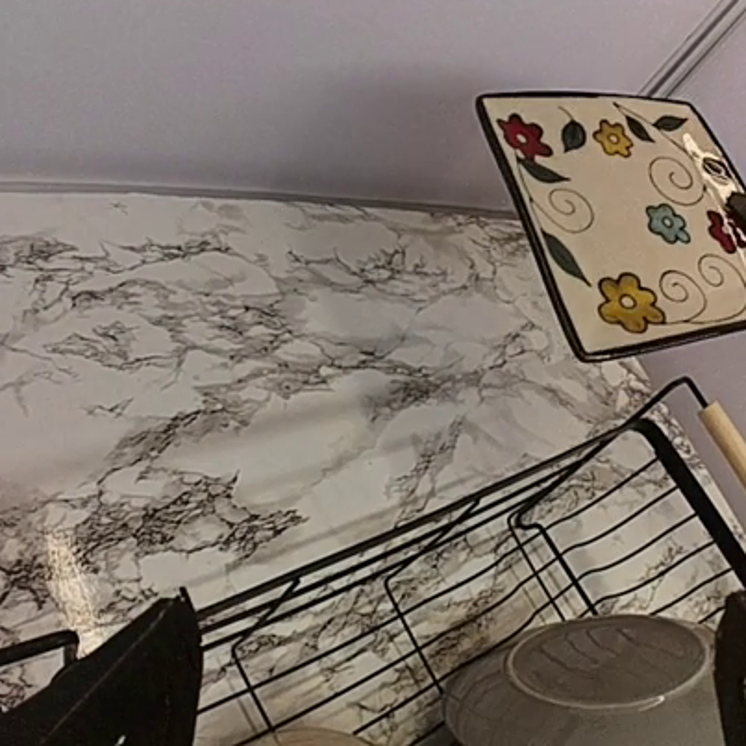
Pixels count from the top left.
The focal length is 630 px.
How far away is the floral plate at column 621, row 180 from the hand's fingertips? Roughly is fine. ~39 cm
